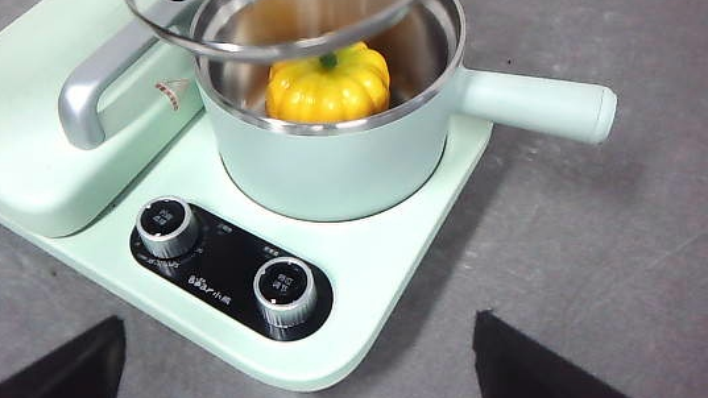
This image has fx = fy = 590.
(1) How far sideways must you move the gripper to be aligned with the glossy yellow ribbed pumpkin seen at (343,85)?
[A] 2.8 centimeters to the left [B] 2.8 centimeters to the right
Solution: B
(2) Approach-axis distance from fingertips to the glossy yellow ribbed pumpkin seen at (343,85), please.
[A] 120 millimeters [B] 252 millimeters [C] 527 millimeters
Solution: B
